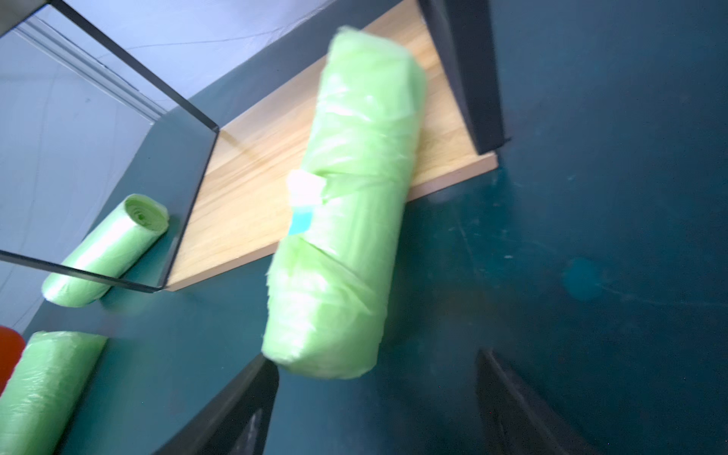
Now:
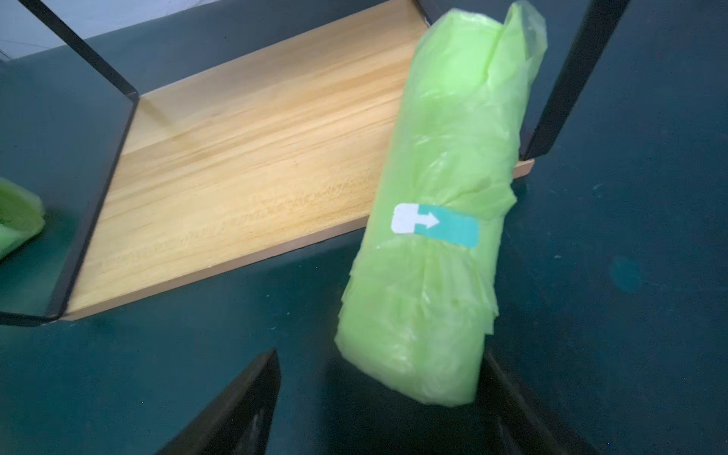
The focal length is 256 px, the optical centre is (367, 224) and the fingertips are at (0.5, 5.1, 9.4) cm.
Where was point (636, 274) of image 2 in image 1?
[595, 280]
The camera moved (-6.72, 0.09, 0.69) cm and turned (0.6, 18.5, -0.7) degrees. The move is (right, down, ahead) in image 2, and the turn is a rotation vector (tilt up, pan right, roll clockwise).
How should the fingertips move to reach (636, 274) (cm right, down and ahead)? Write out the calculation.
Match in image 1: (595, 280)
Lens distortion: small
Corrected for the turn = (595, 280) rotated by (-0.6, -18.5, 0.7) degrees = (476, 274)
Shift in x = 476 − 636 = -160 px
Pixels from centre = 476 − 367 = 109 px
Depth = (focal length × move right − pixels from centre × move ahead) ÷ shift = (256 × (-6.72) − 109 × 0.69) ÷ (-160) = (-1720.32 − 75.21) ÷ (-160) = -1795.53 ÷ (-160) = 11.2 cm
Right of the camera = (x − centre x) × depth ÷ focal length = (636 − 367) × 11.2 ÷ 256 = 11.8 cm
Down from the camera = (y − centre y) × depth ÷ focal length = (274 − 224) × 11.2 ÷ 256 = 2.2 cm
From the fingertips = (right, down, depth) − fingertips = (11.8, 2.2, 11.2) − (0.5, 5.1, 9.4) = (11.3, -2.9, 1.8) cm
Would the fingertips close on that exact spot? no
